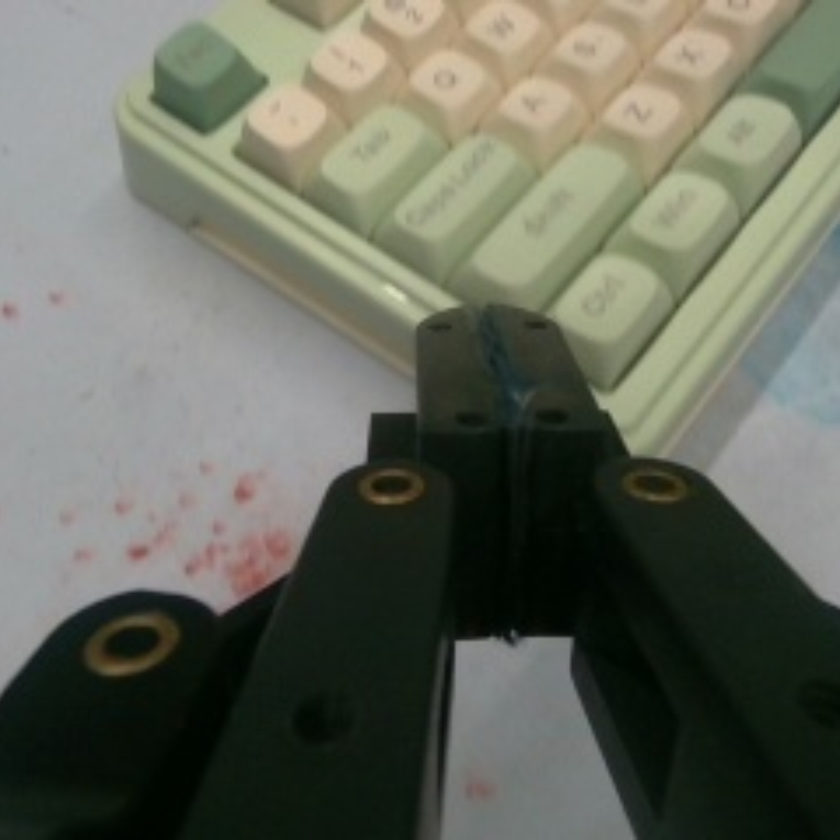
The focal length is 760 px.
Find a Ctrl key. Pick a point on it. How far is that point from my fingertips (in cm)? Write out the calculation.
Where the fingertips would meet: at (475, 388), depth ≈ 10.8 cm
Ctrl key: at (208, 78), depth ≈ 15.8 cm
Forward = object depth - fingertip depth = 15.8 - 10.8 = 5.0 cm
Right of the fingertips ≈ -5.4 cm
Down from the fingertips ≈ -6.7 cm
Total distance = √(forward² + right² + down²) = √(5.0² + (-5.4)² + (-6.7)²) = 10.0 cm
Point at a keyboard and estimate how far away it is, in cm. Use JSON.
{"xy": [593, 162], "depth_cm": 14.5}
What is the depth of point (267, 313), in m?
0.176
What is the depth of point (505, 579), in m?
0.088
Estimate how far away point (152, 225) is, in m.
0.193
